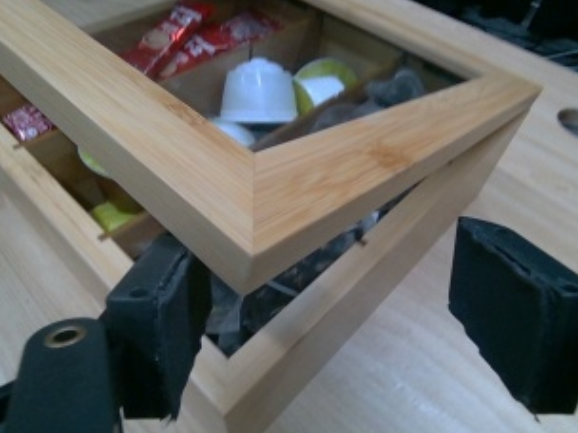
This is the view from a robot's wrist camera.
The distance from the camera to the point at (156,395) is 0.067 m.
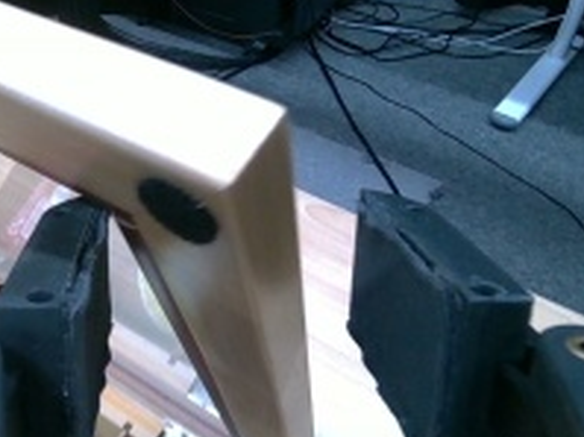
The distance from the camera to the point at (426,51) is 1.907 m.
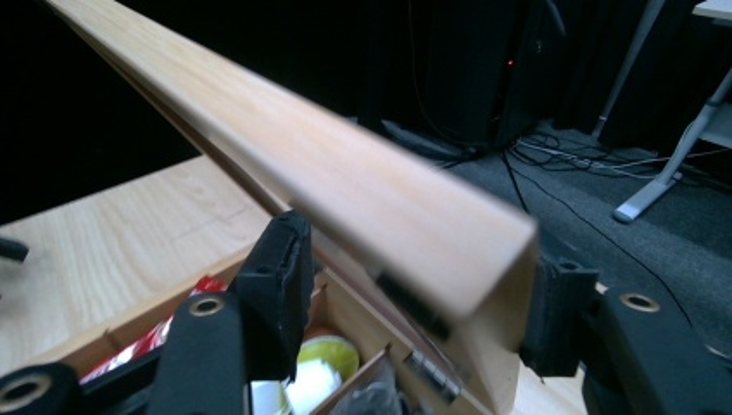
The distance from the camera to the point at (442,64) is 1.550 m.
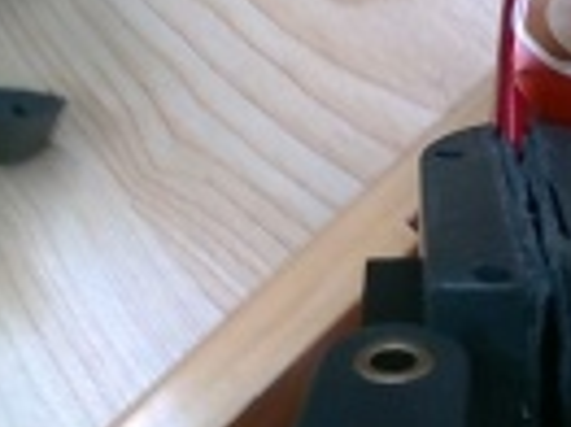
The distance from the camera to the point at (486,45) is 0.223 m.
